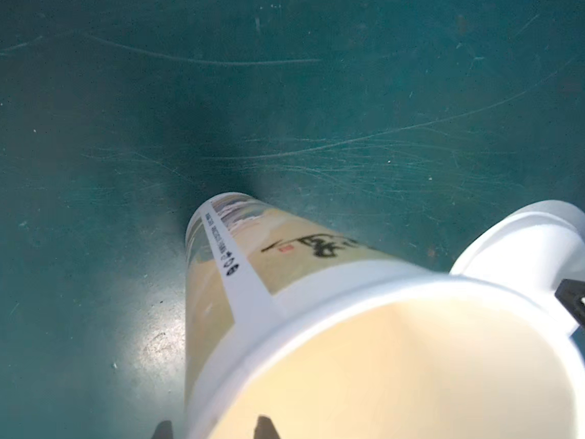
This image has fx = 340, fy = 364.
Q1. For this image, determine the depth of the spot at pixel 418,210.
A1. about 26.8 cm

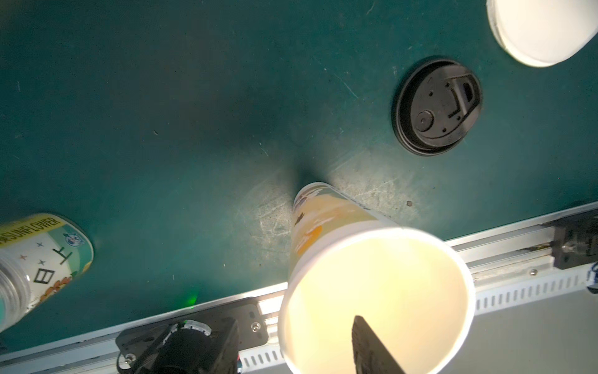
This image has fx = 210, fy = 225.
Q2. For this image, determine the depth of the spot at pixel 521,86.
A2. about 23.0 cm

